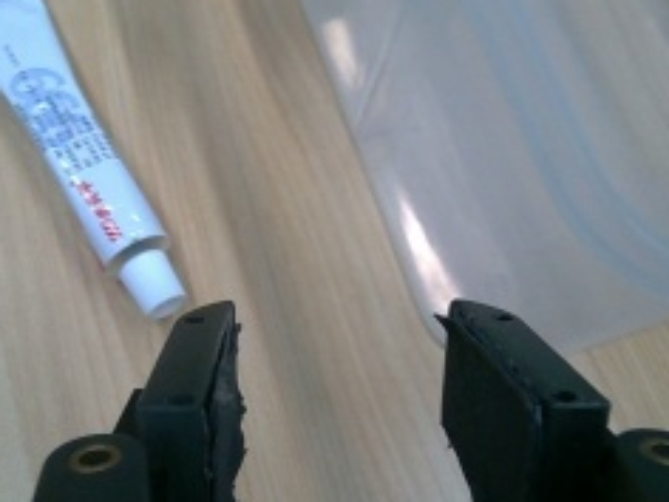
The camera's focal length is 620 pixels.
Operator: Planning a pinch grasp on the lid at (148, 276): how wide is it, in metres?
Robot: 0.013 metres
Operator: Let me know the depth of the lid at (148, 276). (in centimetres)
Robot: 17.6 centimetres
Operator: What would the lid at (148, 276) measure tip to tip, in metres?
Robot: 0.019 metres
